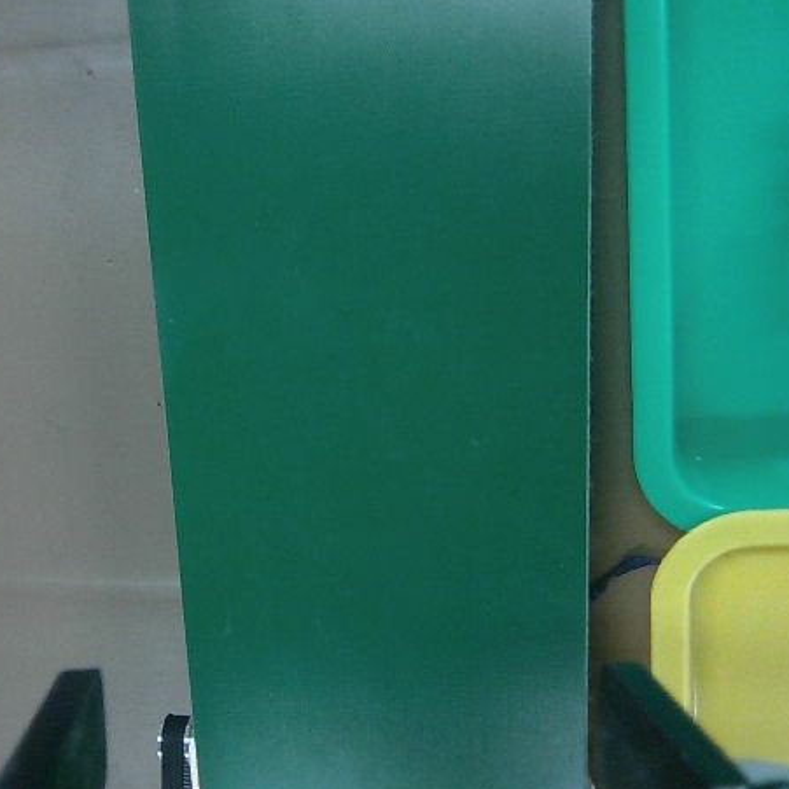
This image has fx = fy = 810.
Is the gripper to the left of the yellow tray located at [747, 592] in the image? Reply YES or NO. YES.
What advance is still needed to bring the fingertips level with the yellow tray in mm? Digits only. 176
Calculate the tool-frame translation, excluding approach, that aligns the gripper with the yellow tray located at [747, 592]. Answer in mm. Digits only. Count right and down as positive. (181, 42)
